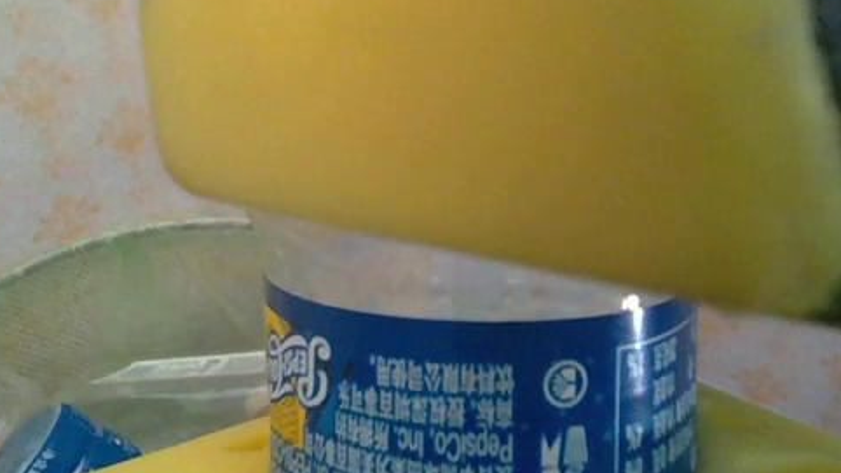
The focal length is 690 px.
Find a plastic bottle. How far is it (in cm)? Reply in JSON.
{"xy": [482, 419], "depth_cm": 5.5}
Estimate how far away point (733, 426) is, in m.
0.08
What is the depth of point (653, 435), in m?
0.06
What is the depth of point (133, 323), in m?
0.41
